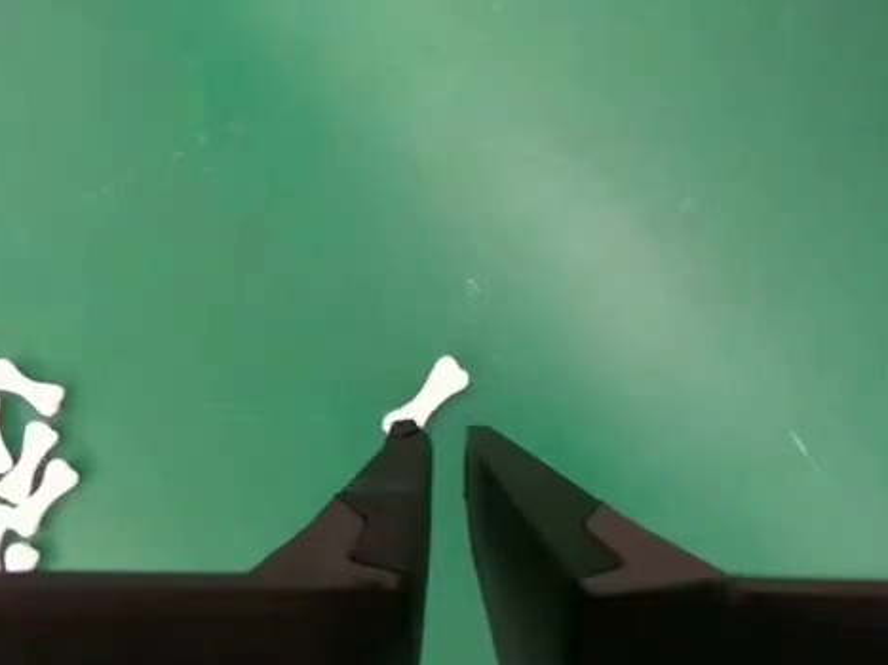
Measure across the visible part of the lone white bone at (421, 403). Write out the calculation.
True size ≈ 2.3 cm
Edges: (400, 425), (459, 366)
Size in the image = √((459 - 400)² + (425 - 366)²) = 83 px
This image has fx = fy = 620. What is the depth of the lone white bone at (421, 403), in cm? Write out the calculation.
Depth = focal length · true size / size in the image = 620 · 2.3 / 83 = 17.2 cm
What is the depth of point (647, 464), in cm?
15.8
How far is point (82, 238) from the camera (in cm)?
19.7
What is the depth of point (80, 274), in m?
0.20
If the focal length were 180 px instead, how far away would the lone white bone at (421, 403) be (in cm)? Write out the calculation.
Depth = focal length · true size / size in the image = 180 · 2.3 / 83 = 5.0 cm
